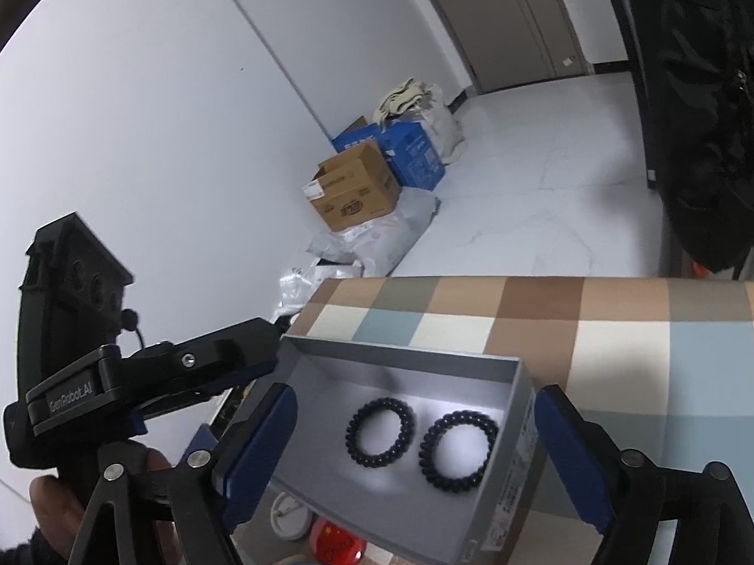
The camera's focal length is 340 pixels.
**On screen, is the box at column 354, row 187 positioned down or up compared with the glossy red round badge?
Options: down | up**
up

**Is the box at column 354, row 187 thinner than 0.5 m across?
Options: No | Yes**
Yes

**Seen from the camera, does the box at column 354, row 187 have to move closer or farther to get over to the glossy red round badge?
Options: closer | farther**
closer

